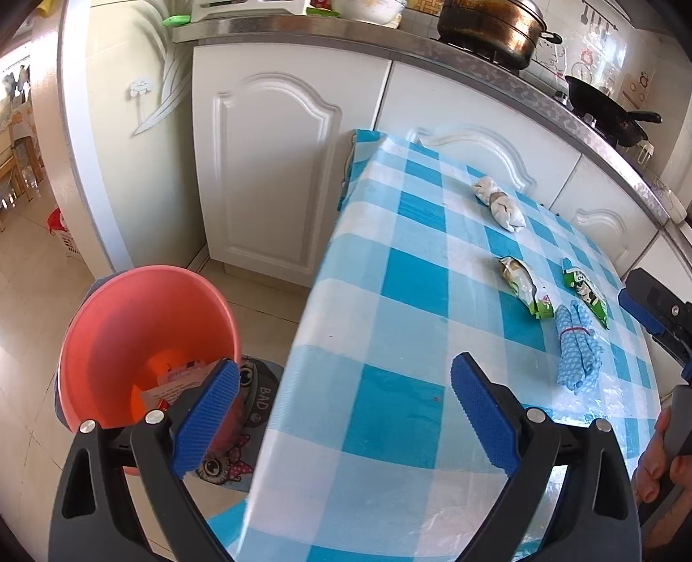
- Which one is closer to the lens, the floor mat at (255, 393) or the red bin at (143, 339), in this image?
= red bin
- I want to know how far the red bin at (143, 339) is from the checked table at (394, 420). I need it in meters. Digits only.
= 0.365
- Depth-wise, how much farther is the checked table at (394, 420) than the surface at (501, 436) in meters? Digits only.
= 0.076
